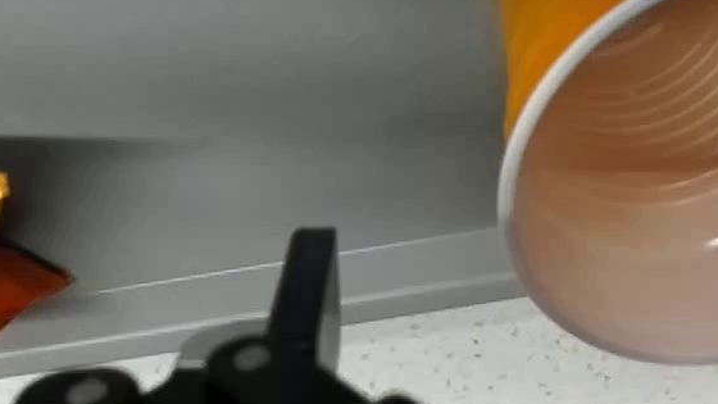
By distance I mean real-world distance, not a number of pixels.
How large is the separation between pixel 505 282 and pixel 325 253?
19.6 centimetres

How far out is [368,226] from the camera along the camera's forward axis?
32.5cm

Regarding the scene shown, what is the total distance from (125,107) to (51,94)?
22 millimetres

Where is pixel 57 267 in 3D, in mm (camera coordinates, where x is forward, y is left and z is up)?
(331, 103, -22)

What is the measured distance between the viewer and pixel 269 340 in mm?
122

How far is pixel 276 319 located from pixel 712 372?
0.932 feet

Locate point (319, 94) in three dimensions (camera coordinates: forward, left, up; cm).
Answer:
(29.6, 1.2, 3.4)

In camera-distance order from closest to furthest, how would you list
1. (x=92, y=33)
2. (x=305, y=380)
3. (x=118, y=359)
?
1. (x=305, y=380)
2. (x=92, y=33)
3. (x=118, y=359)

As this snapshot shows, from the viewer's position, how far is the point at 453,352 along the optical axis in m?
0.358

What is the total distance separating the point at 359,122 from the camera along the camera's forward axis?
0.988 feet

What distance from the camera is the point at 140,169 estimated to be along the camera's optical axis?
312 millimetres

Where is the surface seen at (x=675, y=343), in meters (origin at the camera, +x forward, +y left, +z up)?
(0.203, -0.069, -0.031)

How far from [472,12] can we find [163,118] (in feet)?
0.338

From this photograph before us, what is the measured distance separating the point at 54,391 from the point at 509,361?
27.0 centimetres

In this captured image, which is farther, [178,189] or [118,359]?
[118,359]

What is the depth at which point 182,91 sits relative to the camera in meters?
0.295

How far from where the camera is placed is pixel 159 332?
13.71 inches

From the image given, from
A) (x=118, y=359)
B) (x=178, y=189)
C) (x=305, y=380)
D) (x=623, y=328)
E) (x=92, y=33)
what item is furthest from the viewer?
(x=118, y=359)

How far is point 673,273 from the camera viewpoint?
0.702ft

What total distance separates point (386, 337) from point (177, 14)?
144 mm

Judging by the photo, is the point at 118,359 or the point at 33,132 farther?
the point at 118,359

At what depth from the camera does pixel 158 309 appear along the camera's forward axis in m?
0.343
